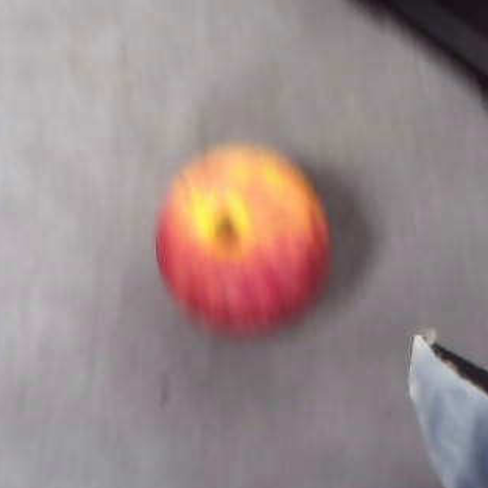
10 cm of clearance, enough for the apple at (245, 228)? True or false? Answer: True
